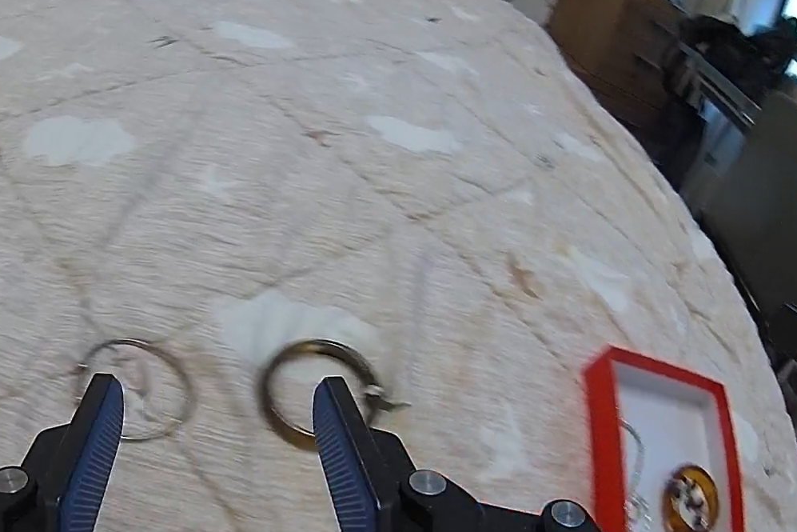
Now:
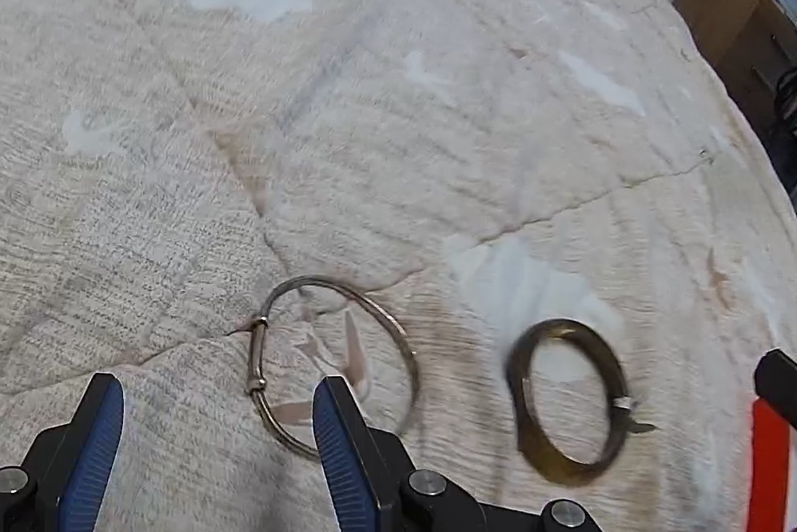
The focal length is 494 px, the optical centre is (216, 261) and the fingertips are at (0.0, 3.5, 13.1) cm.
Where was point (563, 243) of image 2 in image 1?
[322, 285]
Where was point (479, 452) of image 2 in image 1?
[231, 431]
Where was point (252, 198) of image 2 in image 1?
[79, 297]
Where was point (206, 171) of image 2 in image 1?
[53, 284]
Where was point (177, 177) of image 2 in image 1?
[35, 291]
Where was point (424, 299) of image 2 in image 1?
[189, 342]
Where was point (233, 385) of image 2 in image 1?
[66, 402]
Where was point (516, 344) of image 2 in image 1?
[265, 361]
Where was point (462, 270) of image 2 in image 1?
[224, 319]
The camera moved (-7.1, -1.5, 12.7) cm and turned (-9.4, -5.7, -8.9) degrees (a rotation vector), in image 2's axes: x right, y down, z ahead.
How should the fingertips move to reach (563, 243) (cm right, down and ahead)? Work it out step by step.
In image 1: (322, 285)
Lens distortion: too large to triangulate
Depth by eye ≈ 21.0 cm
Right of the camera ≈ 18.0 cm
Down from the camera ≈ -1.0 cm
From the fingertips = (right, down, depth) - fingertips = (18.0, -1.0, 21.0) - (0.0, 3.5, 13.1) = (18.0, -4.5, 7.9) cm
Is that point where the fingertips would close? no
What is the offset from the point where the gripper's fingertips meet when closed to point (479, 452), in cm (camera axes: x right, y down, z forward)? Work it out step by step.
In image 1: (231, 431)
Lens distortion: too large to triangulate
Depth by eye ≈ 15.3 cm
Right of the camera ≈ 9.6 cm
Down from the camera ≈ 7.0 cm
From the fingertips = (right, down, depth) - fingertips = (9.6, 7.0, 15.3) - (0.0, 3.5, 13.1) = (9.6, 3.5, 2.2) cm
Is that point where the fingertips would close? no
